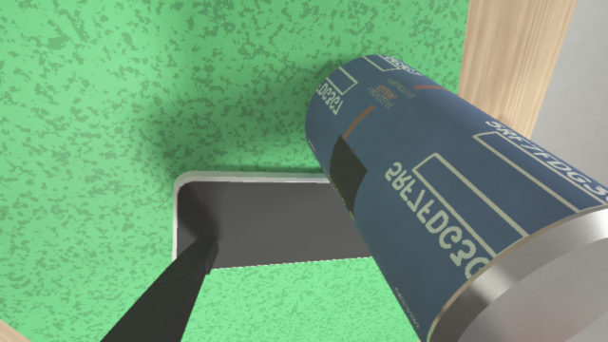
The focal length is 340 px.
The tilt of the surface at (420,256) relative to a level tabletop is 90°.
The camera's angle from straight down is 39°.
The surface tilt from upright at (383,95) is 0°.
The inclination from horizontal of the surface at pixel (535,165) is 90°.
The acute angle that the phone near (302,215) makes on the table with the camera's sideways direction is 13°.
